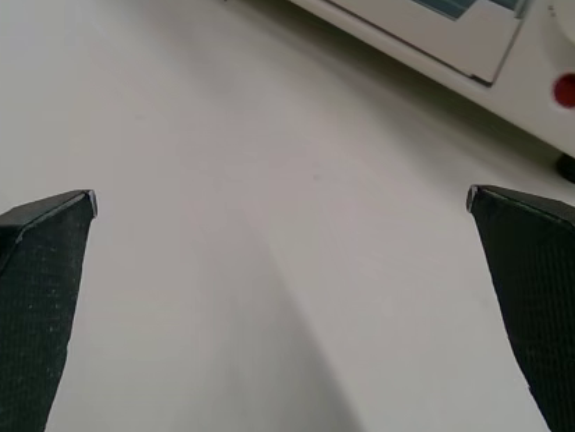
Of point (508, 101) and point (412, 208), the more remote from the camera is point (508, 101).
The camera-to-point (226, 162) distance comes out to 0.196 m.
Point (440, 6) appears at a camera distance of 0.232 m.
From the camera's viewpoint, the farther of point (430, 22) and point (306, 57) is point (306, 57).
